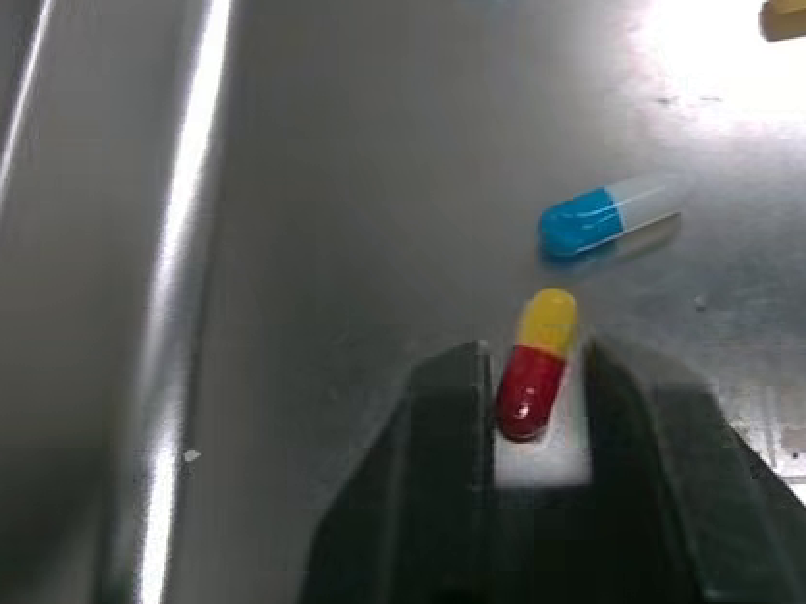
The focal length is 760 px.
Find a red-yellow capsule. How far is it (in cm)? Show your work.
Pixel: (531, 384)
Edge pixels: (514, 438), (559, 290)
Apparent size = sqrt((559 - 514)^2 + (438 - 290)^2) = 155 px
Actual size: about 2.1 cm
Depth = focal length * actual size / apparent size = 760 * 2.1 / 155 = 10.3 cm
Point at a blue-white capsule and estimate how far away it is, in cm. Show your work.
Pixel: (612, 211)
Edge pixels: (541, 240), (682, 182)
Apparent size = sqrt((682 - 541)^2 + (240 - 182)^2) = 152 px
Actual size: about 2.3 cm
Depth = focal length * actual size / apparent size = 760 * 2.3 / 152 = 11.5 cm
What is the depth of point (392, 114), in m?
0.121
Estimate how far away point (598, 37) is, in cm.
12.5
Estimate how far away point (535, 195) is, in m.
0.114
